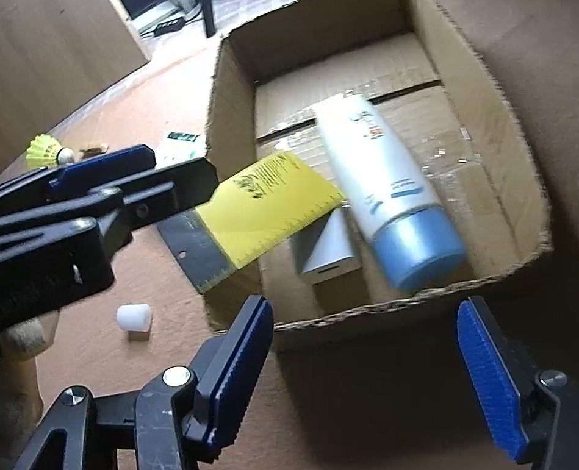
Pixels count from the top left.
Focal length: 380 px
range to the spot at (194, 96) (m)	0.387
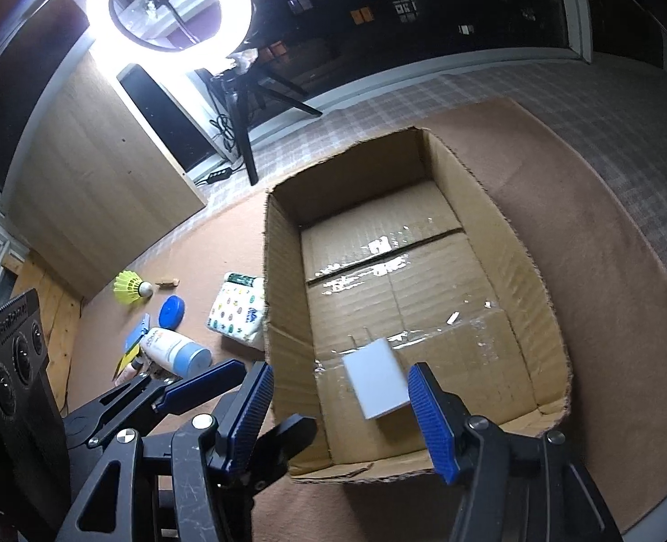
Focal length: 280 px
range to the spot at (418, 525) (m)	0.127
